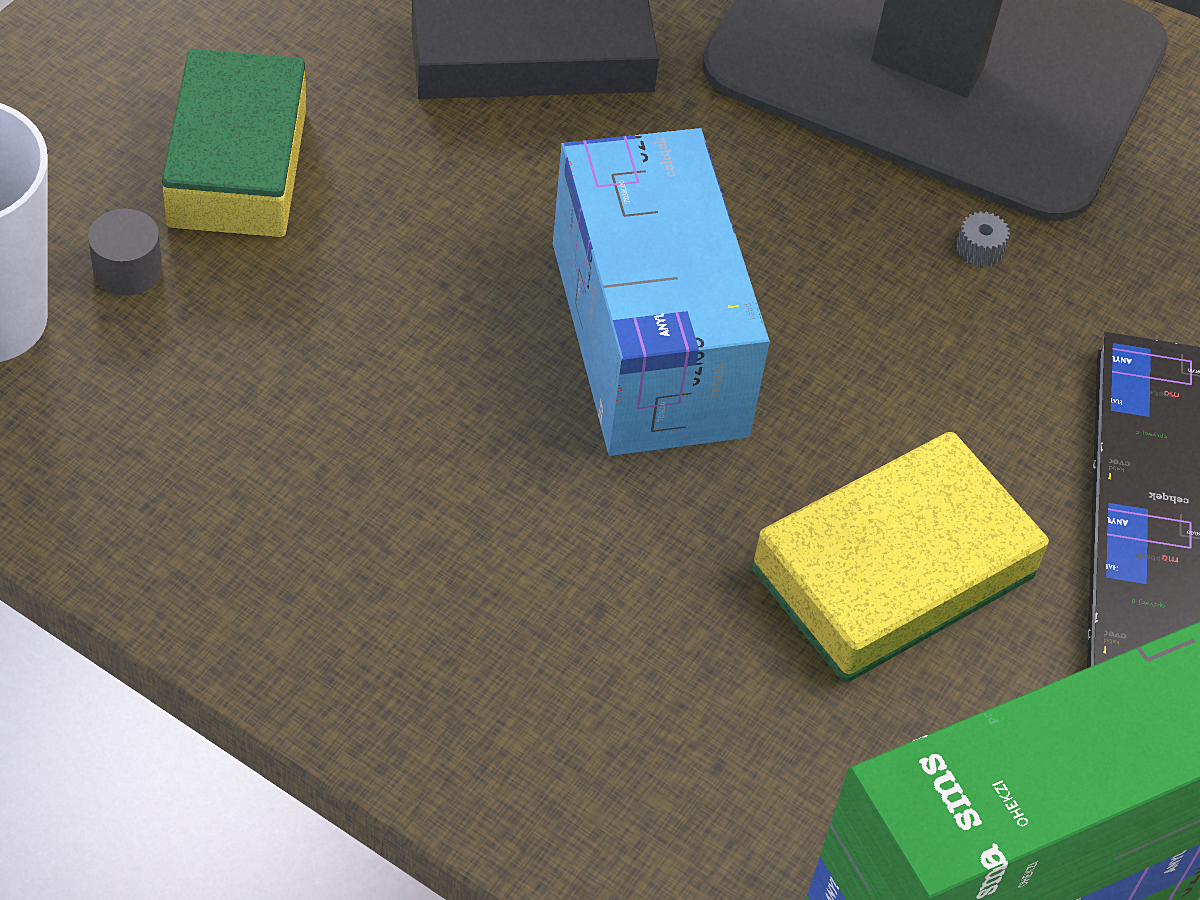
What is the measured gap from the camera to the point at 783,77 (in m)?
1.296

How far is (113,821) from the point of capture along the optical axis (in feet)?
5.980

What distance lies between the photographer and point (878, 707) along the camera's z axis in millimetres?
1085

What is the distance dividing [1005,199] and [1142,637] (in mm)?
269

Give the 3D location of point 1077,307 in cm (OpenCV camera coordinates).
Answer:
(23.9, -7.1, 123.0)

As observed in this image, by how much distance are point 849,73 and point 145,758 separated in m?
0.848

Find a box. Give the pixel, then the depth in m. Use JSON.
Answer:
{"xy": [532, 47], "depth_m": 1.272}

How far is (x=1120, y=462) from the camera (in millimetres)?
1156

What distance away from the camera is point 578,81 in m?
1.282

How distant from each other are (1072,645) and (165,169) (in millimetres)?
486

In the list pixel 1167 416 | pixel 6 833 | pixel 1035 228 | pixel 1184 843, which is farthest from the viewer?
pixel 6 833

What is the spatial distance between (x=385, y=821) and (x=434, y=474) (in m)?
0.180

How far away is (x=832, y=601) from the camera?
1.080 meters

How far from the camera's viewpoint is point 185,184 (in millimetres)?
1188

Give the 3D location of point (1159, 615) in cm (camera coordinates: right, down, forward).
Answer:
(25.2, 7.4, 110.7)

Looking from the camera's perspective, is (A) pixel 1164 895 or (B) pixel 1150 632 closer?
(A) pixel 1164 895

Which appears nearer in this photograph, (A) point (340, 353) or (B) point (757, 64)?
(A) point (340, 353)

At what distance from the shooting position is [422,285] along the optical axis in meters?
1.207
